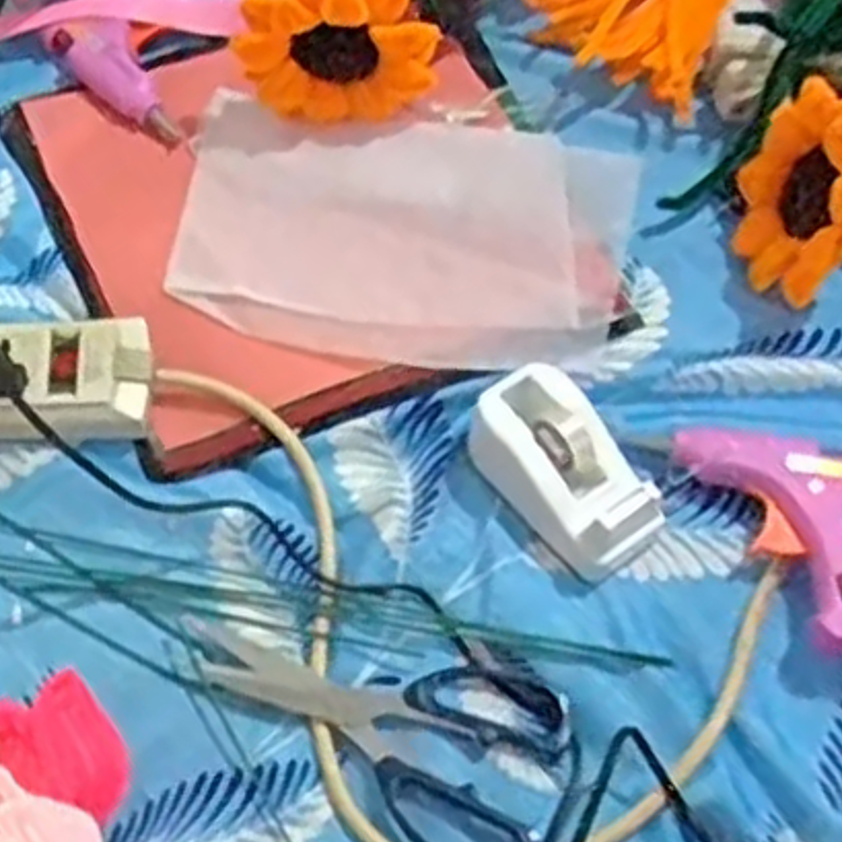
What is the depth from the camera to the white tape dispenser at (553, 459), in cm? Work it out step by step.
Opposite edges: (493, 384), (636, 557)
Physical span parallel to the image plane ≈ 11.1 cm
Span in pixels = √((636 - 493)² + (557 - 384)²) = 224 px
Focal length ≈ 1290 px
Depth = focal length · physical span / span in pixels = 1290 · 11.1 / 224 = 63.9 cm
